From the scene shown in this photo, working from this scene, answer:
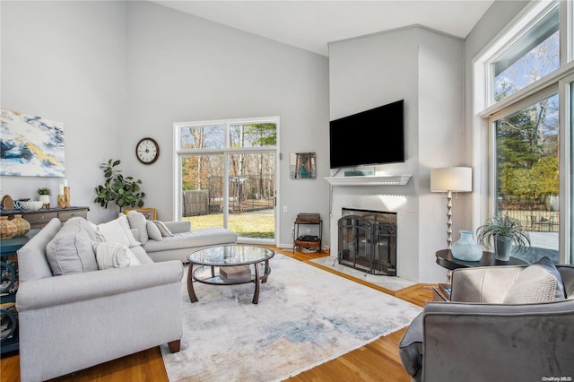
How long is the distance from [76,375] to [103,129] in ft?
16.5

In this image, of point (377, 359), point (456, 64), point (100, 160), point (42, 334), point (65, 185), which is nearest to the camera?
point (42, 334)

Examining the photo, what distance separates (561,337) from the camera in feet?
3.00

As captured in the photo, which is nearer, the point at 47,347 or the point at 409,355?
the point at 409,355

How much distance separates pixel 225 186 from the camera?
5.64m

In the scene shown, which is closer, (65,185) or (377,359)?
(377,359)

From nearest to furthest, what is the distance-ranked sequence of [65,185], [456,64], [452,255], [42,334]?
1. [42,334]
2. [452,255]
3. [456,64]
4. [65,185]

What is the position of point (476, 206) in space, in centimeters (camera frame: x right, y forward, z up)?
(228, 323, -19)

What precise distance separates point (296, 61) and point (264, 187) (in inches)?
100

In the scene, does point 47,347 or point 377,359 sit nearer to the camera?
point 47,347

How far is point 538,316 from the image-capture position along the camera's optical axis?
94cm

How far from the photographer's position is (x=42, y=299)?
58.3 inches

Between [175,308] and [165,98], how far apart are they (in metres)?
5.10

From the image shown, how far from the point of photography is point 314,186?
5184 millimetres

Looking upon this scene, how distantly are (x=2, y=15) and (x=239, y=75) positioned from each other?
349 cm

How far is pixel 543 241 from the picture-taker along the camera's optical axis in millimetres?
2320

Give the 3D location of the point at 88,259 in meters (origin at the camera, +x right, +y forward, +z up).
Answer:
(-1.32, 1.79, -0.46)

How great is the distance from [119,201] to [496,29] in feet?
21.1

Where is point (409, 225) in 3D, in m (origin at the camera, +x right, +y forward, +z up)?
(1.58, 3.46, -0.45)

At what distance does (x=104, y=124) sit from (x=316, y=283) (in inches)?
205

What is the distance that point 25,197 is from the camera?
406 centimetres

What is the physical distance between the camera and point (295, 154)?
5.24 metres

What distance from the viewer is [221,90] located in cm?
552
